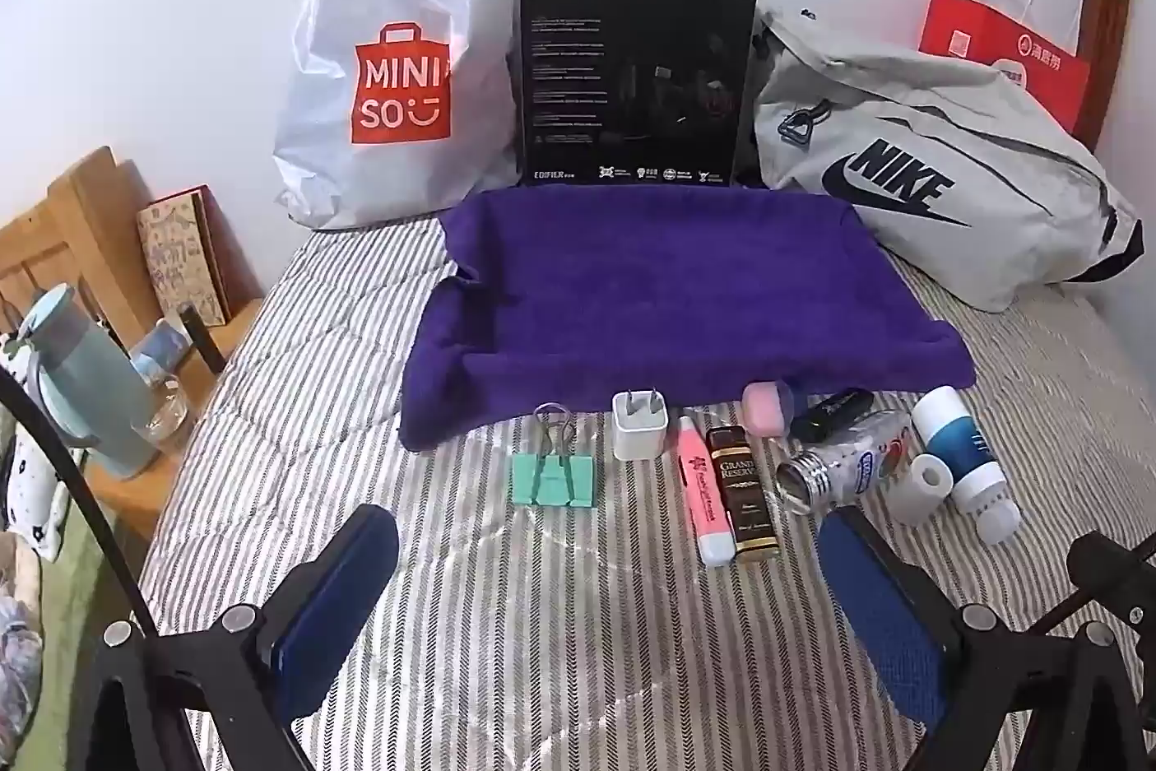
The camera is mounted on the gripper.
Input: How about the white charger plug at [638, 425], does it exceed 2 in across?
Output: no
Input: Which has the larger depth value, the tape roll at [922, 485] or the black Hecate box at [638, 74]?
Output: It would be the black Hecate box.
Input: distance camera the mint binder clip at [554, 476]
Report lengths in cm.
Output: Roughly 25.0 cm from the viewpoint.
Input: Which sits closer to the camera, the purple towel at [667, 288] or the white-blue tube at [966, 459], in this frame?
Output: The white-blue tube is closer.
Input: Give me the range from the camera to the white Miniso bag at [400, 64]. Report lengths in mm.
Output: Estimated at 322 mm.
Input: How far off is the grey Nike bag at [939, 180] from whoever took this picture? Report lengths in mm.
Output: 350 mm from the camera.
